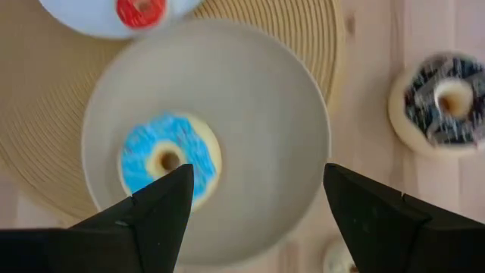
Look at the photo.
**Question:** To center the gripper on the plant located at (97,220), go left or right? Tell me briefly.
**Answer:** There isn't a plant in this view.

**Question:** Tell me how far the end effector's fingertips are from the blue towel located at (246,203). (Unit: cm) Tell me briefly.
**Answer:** I can't find the blue towel in this picture.

